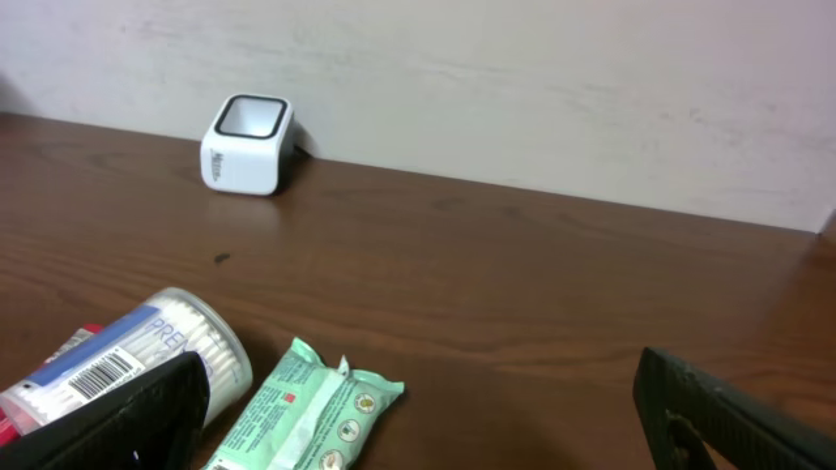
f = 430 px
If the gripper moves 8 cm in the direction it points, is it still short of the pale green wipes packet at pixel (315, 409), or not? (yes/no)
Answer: yes
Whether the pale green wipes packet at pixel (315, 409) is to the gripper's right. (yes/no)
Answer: no
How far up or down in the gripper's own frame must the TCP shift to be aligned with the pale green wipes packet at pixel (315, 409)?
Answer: 11.6 cm down
